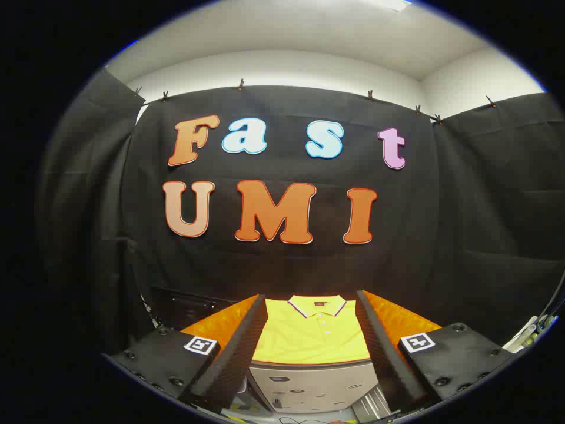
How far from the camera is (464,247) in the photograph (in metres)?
0.685

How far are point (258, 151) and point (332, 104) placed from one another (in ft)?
1.827

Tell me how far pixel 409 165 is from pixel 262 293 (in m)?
1.194

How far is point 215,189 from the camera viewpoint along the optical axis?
91.4 centimetres

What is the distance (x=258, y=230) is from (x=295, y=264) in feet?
0.886

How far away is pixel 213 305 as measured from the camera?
1.760 ft

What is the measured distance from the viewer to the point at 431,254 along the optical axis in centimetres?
87.7

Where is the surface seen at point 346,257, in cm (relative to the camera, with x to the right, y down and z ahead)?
(32.5, 26.7, 90.9)

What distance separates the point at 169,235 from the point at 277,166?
74.6 cm

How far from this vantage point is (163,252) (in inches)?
36.89

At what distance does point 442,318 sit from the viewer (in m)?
0.676

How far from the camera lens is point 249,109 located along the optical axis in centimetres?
93.5

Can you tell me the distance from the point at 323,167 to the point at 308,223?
329 millimetres

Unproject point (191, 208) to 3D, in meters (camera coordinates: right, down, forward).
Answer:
(-0.484, -0.024, 0.918)

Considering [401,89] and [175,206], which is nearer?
[175,206]

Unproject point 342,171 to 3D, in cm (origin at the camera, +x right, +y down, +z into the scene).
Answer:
(30.1, -23.8, 90.9)

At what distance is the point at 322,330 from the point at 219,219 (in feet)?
2.410

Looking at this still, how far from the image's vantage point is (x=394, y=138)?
913 mm

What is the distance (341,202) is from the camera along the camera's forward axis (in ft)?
2.972
